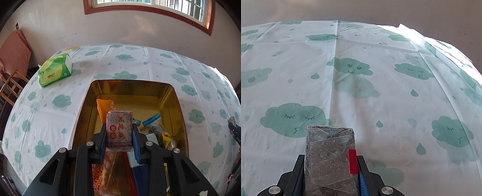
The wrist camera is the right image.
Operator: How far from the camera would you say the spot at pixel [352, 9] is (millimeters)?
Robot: Approximately 932 millimeters
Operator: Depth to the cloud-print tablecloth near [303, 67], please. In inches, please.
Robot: Approximately 8.5 inches
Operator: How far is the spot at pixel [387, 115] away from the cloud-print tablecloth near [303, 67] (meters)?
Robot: Approximately 0.135 meters
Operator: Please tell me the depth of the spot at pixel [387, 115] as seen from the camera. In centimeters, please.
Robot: Approximately 17.2 centimeters
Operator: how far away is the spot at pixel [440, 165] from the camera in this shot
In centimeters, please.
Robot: Approximately 13.6 centimeters
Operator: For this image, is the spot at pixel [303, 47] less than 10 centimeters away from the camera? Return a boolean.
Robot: False
